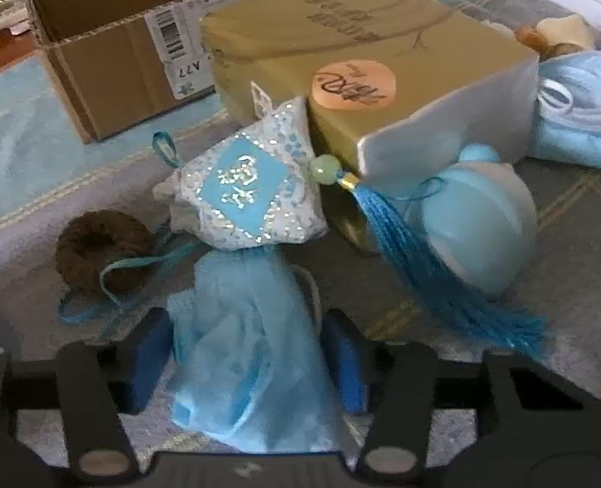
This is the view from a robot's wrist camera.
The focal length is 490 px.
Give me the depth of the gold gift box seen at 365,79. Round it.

It's about 16 cm away.

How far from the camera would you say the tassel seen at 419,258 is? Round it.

Looks like 15 cm.

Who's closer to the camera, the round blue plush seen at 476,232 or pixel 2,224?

The round blue plush seen at 476,232 is nearer the lens.

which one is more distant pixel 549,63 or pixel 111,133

Pixel 111,133 is more distant.

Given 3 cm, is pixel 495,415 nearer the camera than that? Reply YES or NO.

NO

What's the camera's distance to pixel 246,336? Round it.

Depth: 13 cm.

